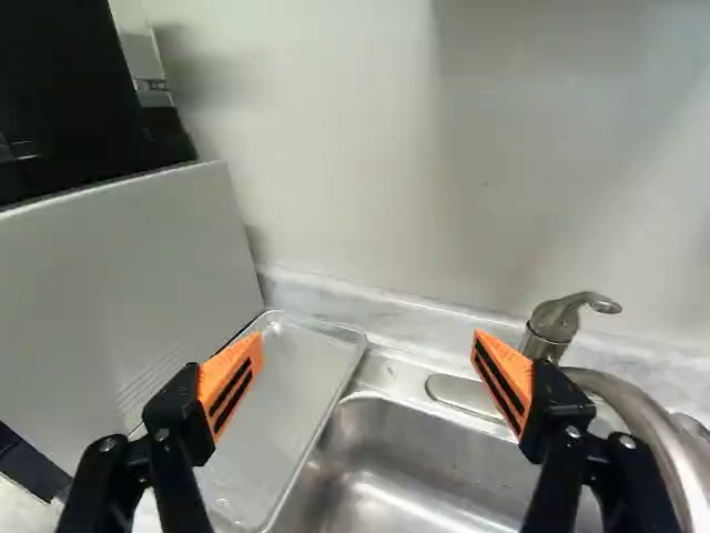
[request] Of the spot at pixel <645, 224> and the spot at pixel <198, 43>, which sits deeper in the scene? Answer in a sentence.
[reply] The spot at pixel <198, 43> lies farther out.
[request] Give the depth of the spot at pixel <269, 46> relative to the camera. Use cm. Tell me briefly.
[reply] About 36.2 cm from the camera.
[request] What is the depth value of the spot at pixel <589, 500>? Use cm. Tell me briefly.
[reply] About 34.1 cm.
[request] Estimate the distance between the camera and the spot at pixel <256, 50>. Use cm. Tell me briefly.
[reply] Somewhere near 37.0 cm.
